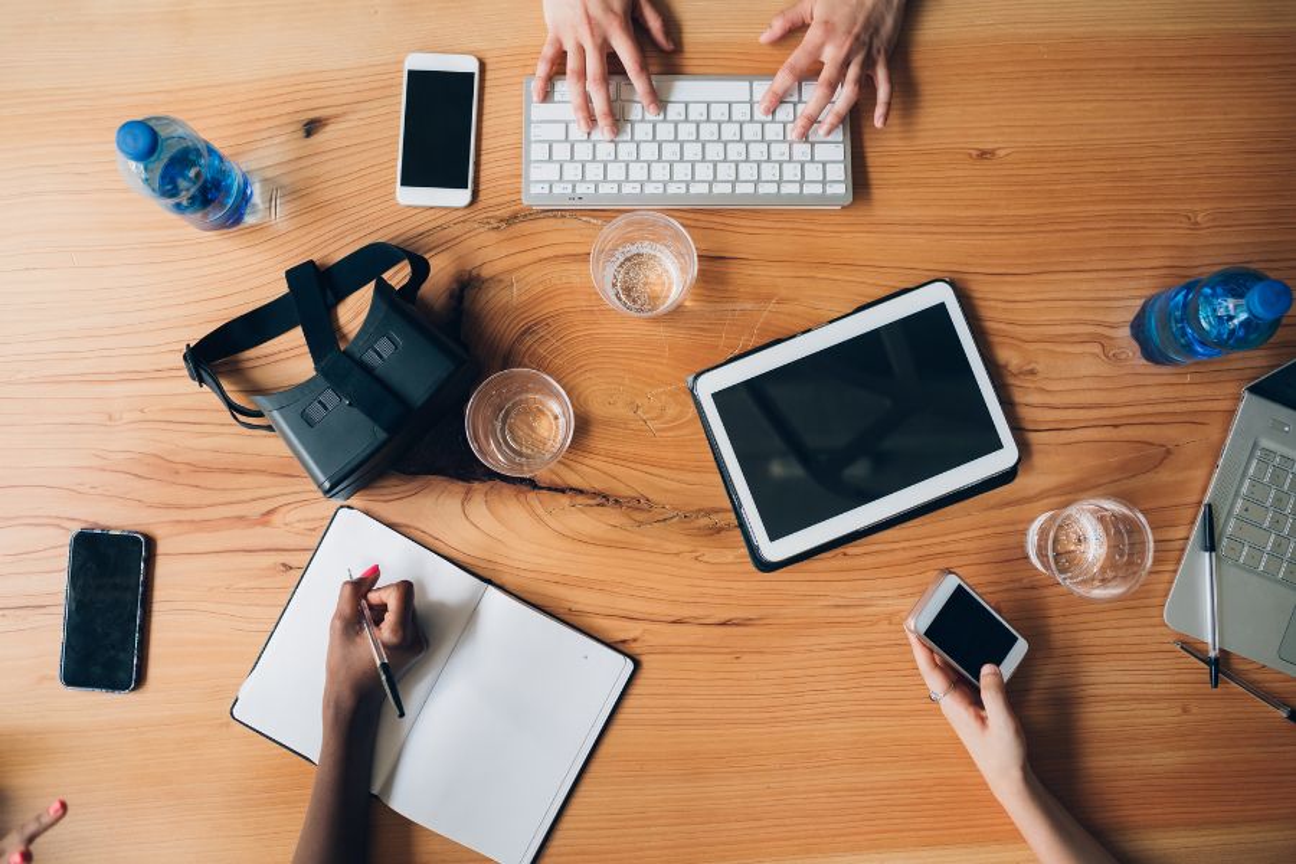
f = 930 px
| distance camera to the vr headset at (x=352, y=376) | 0.73 m |
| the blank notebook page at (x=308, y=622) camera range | 0.79 m |
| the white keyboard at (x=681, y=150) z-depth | 0.80 m |
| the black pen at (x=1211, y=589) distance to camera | 0.80 m |
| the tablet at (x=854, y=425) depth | 0.78 m |
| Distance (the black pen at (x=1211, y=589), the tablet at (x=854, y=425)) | 0.34 m |
